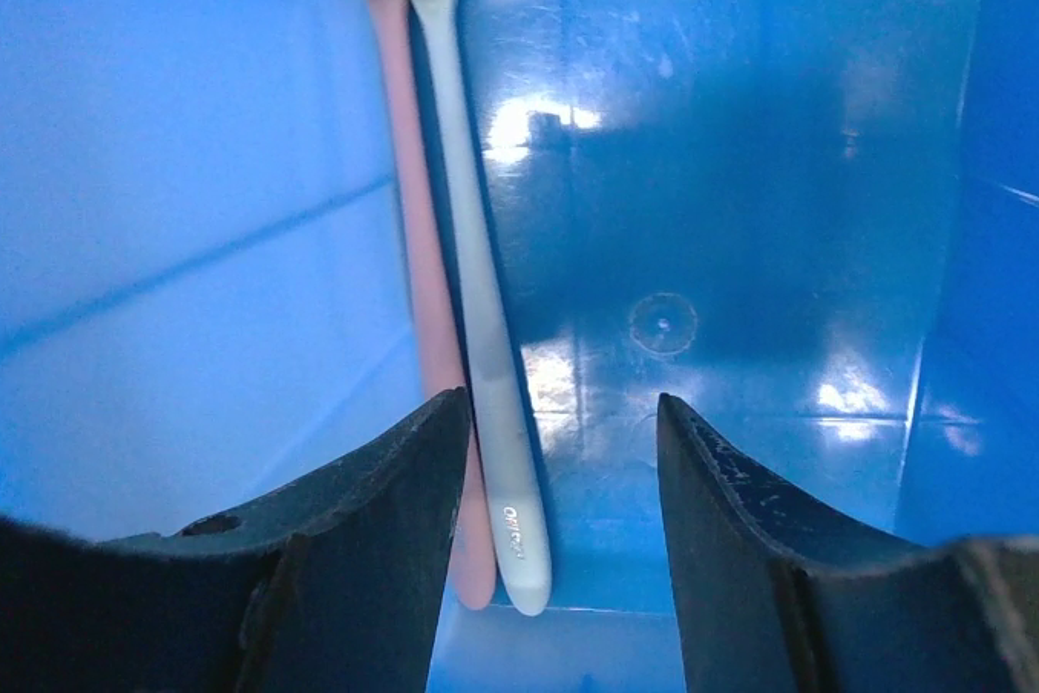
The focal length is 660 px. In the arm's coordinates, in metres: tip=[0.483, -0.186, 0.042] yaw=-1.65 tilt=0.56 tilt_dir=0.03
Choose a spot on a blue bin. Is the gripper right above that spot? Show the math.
Blue bin: at (863, 183)
Spot straight below the gripper: (570, 370)
Error right in the image ≈ 0.065 m
Error up in the image ≈ 0.048 m
Image right, in the arm's axes = (cos(yaw), sin(yaw)) = (cos(-1.65), sin(-1.65)) = (-0.079, -0.997)
Image up, in the arm's axes = (-sin(yaw), cos(yaw)) = (0.997, -0.079)
Move = error right × image right + error up × image up = 0.065 × (-0.079, -0.997) + 0.048 × (0.997, -0.079) = (0.043, -0.069) m
Target = tip + move = (0.483, -0.186) + (0.043, -0.069) = (0.526, -0.255) m
Distance to move = √(0.043² + (-0.069)²) = 0.081 m
Lined up (within 0.02 m)? 0.081 ≥ 0.02, so no
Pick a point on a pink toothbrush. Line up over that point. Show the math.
Pink toothbrush: at (397, 78)
Spot straight below the gripper: (570, 370)
Error right in the image ≈ -0.038 m
Error up in the image ≈ 0.070 m
Image right, in the arm's axes = (cos(yaw), sin(yaw)) = (cos(-1.65), sin(-1.65)) = (-0.079, -0.997)
Image up, in the arm's axes = (-sin(yaw), cos(yaw)) = (0.997, -0.079)
Move = error right × image right + error up × image up = -0.038 × (-0.079, -0.997) + 0.070 × (0.997, -0.079) = (0.073, 0.032) m
Target = tip + move = (0.483, -0.186) + (0.073, 0.032) = (0.556, -0.154) m
Distance to move = √(0.073² + 0.032²) = 0.080 m
Lined up before the move (within 0.02 m)? 0.080 ≥ 0.02, so no
